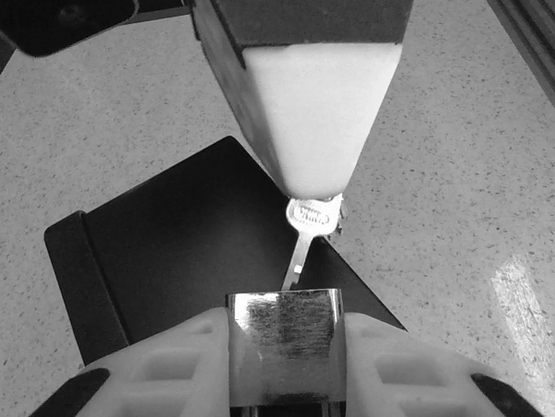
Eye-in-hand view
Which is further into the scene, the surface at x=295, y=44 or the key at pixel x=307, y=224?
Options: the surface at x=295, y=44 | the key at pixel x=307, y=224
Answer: the key at pixel x=307, y=224
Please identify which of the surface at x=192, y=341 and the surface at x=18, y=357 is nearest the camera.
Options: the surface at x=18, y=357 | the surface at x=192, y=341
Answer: the surface at x=192, y=341
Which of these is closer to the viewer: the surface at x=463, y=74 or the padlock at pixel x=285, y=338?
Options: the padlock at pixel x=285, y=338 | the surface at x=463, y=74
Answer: the padlock at pixel x=285, y=338
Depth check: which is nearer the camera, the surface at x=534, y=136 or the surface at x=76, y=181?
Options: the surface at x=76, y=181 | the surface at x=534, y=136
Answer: the surface at x=534, y=136
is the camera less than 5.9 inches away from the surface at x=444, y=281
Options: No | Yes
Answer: No
